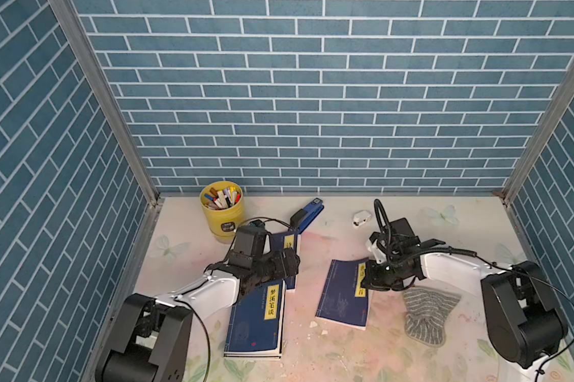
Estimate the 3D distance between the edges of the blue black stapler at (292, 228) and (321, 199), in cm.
13.4
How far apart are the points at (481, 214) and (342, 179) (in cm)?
46.4
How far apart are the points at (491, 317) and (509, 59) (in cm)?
70.0
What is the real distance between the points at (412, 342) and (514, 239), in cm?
49.3
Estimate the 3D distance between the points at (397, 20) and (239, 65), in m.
0.390
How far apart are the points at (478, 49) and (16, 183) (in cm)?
102.8
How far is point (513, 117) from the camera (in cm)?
105.4
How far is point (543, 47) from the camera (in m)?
0.905
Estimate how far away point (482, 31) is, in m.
0.874
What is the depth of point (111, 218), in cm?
103.5
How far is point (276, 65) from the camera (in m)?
0.935
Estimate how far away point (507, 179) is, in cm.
124.4
